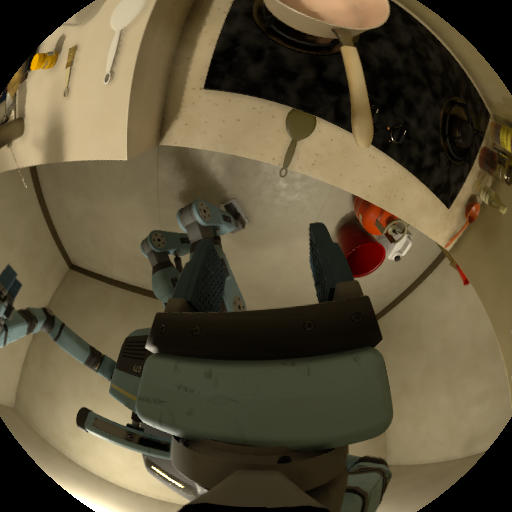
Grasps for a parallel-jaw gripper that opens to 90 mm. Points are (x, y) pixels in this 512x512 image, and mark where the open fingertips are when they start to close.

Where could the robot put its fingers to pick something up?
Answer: [[391, 146], [401, 121]]

